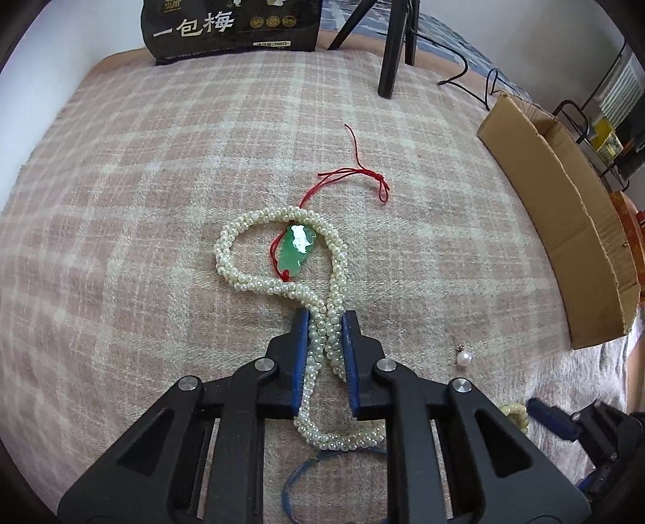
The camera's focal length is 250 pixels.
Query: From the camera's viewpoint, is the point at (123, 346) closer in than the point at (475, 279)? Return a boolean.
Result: true
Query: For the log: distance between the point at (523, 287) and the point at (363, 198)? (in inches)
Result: 5.5 inches
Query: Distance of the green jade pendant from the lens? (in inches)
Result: 5.2 inches
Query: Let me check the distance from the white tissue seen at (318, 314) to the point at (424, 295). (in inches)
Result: I'd need a view that shows the white tissue, and this one doesn't.
